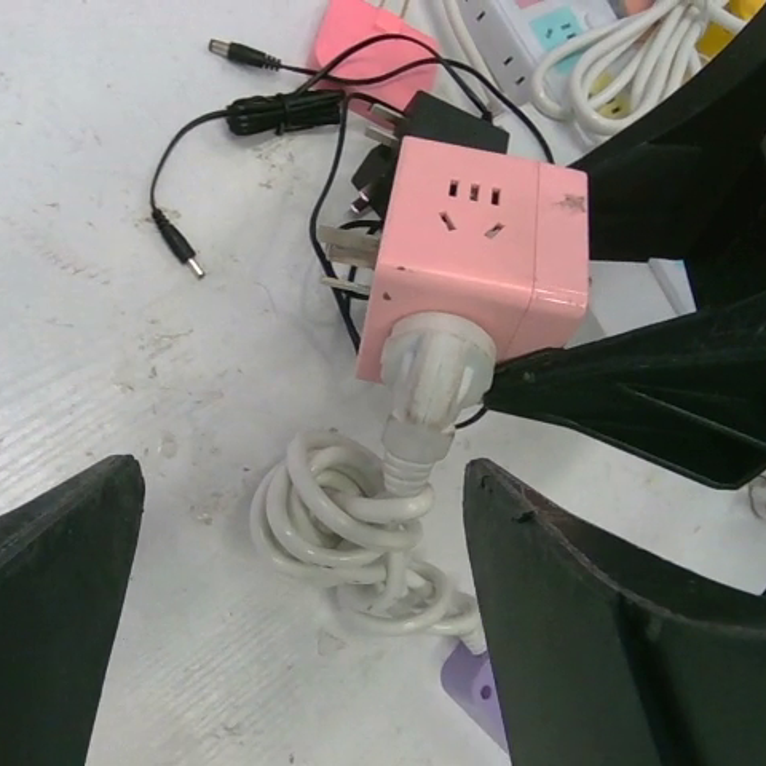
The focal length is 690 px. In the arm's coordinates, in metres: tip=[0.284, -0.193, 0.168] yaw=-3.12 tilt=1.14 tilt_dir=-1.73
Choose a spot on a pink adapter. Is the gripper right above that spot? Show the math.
Pink adapter: at (484, 246)
Going straight down, the gripper lands at: (181, 506)
Gap right in the picture ≈ 0.055 m
Gap up in the picture ≈ 0.066 m
Picture right, in the arm's axes = (cos(yaw), sin(yaw)) = (cos(-3.12), sin(-3.12)) = (-1.000, -0.022)
Picture up, in the arm's axes = (-sin(yaw), cos(yaw)) = (0.022, -1.000)
Move = gap right × picture right + gap up × picture up = 0.055 × (-1.000, -0.022) + 0.066 × (0.022, -1.000) = (-0.054, -0.067) m
New position = tip + move = (0.284, -0.193) + (-0.054, -0.067) = (0.230, -0.260) m
Distance to move = √((-0.054)² + (-0.067)²) = 0.086 m
Lined up (within 0.02 m)? 0.086 ≥ 0.02, so no
